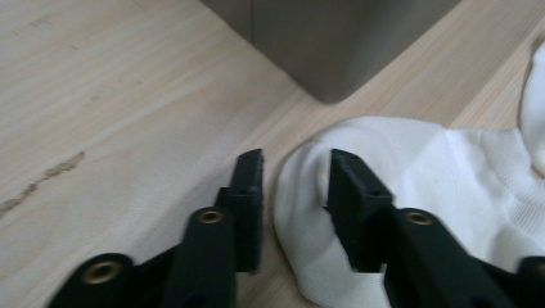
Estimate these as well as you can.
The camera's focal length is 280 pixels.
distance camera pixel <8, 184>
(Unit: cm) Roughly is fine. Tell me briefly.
I'd estimate 11 centimetres.

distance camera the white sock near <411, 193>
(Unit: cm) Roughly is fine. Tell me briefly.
I'd estimate 11 centimetres.

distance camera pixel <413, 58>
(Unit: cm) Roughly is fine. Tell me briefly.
I'd estimate 16 centimetres.

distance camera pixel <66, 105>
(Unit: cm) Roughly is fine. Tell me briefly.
I'd estimate 13 centimetres.

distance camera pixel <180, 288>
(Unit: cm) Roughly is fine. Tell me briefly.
I'd estimate 5 centimetres.

